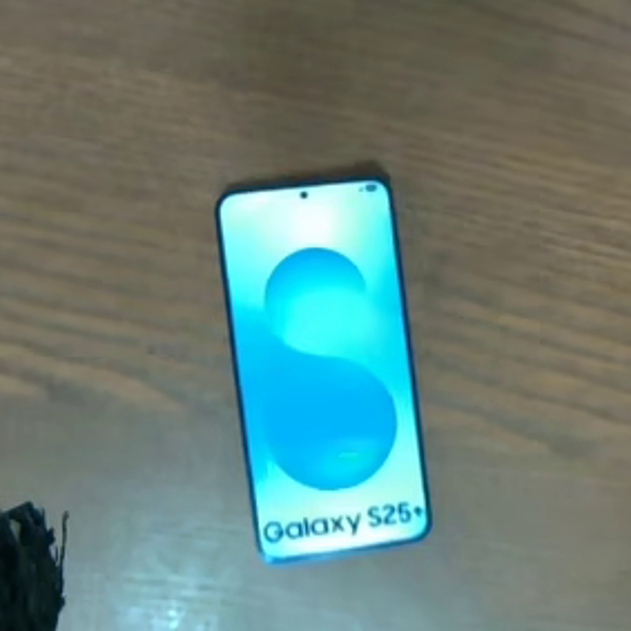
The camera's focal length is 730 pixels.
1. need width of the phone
I'd say 7.4 cm.
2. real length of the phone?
15.9 cm.
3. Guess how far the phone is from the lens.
30.7 cm, roughly.
